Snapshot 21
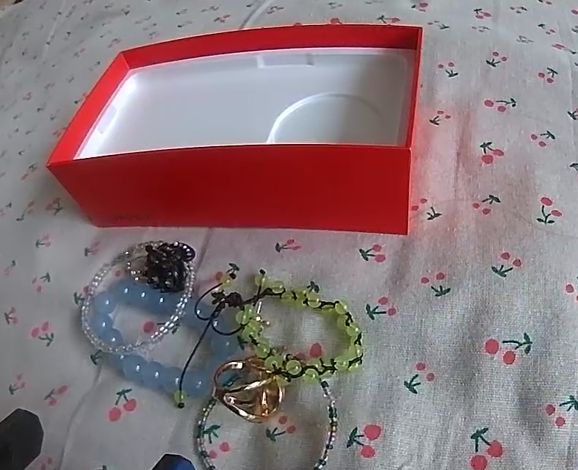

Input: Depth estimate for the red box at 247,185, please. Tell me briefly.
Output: Approximately 19.5 centimetres.
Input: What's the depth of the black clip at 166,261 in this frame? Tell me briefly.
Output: Estimated at 21.7 centimetres.
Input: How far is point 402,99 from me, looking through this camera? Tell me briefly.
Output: 19.6 centimetres, roughly.
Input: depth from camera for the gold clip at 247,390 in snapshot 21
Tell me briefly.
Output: Close to 17.6 centimetres.
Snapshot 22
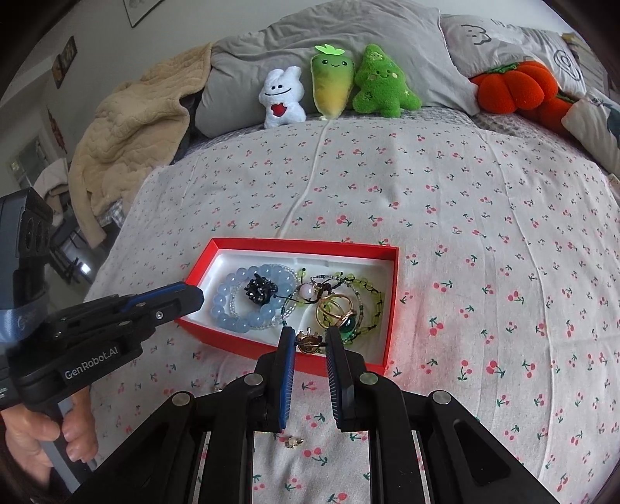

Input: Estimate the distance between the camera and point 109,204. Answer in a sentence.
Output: It's roughly 67.0 centimetres from the lens.
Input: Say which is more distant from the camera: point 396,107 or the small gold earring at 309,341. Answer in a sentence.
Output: Point 396,107 is more distant.
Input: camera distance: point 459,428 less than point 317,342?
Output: yes
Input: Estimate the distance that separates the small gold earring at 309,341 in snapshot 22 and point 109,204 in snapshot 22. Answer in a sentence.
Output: They're about 101.5 centimetres apart.
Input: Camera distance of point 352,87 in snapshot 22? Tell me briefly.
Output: Maybe 45.1 centimetres.
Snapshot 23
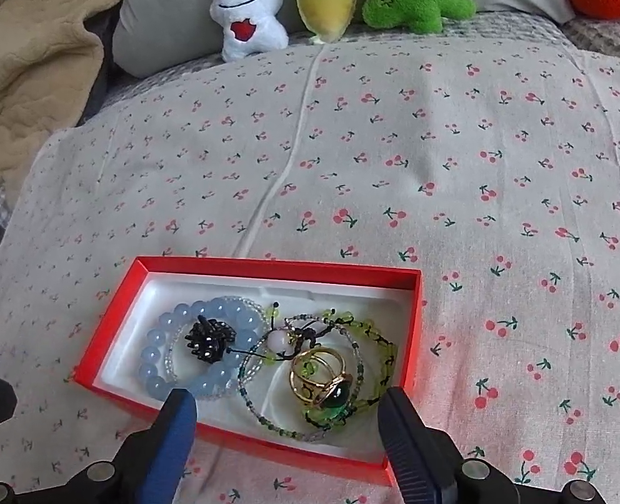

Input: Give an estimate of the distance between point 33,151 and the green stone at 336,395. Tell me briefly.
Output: Just about 84.4 centimetres.
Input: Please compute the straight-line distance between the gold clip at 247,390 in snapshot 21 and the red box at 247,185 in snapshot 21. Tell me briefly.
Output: roughly 8.5 centimetres
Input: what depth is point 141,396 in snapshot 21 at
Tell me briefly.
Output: Around 18.4 centimetres.
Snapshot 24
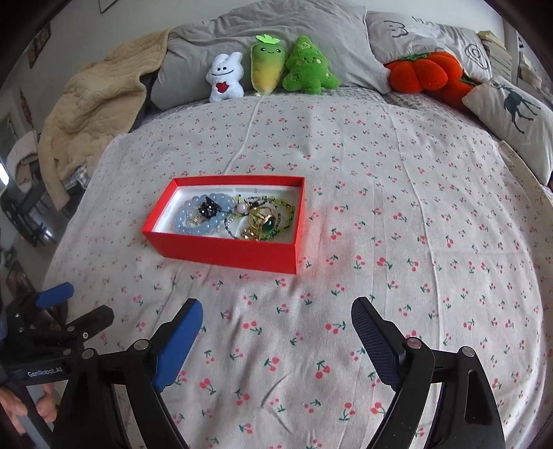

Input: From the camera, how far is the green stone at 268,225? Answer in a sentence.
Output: That's 20.5 centimetres.
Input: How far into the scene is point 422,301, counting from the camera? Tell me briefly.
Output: Depth: 17.4 centimetres.
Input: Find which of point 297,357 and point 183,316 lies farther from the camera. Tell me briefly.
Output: point 297,357
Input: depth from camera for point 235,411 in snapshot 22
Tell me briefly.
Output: 5.9 centimetres.
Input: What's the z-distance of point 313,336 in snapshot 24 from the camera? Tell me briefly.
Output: Depth: 17.8 centimetres.
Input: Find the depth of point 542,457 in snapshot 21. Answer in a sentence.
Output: It's about 12.9 centimetres away.
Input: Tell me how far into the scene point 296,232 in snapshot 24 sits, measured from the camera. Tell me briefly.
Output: Depth: 18.4 centimetres.
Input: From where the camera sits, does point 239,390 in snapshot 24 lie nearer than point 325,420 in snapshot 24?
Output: no
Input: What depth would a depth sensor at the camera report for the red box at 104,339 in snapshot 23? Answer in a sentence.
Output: That's 20.3 centimetres.
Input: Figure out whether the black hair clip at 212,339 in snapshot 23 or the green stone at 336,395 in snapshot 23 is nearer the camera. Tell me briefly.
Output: Going with the green stone.
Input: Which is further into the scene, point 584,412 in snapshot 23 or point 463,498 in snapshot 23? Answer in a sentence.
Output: I'd go with point 584,412 in snapshot 23.
